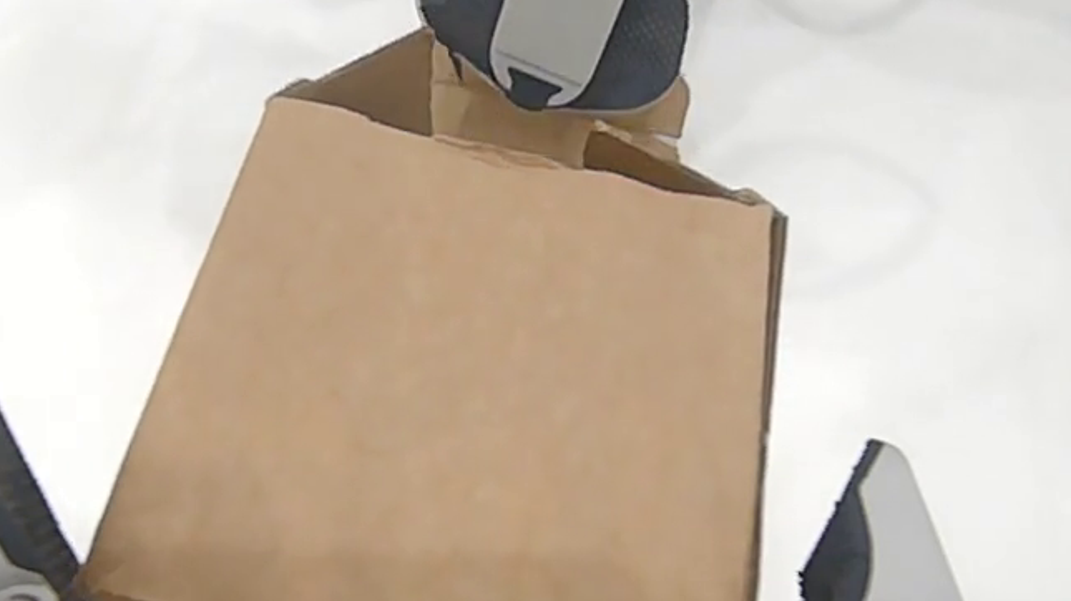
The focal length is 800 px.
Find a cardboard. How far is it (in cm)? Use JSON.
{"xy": [445, 452], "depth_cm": 9.8}
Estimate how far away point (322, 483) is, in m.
0.096
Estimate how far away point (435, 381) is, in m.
0.103
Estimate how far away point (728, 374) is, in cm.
10.7
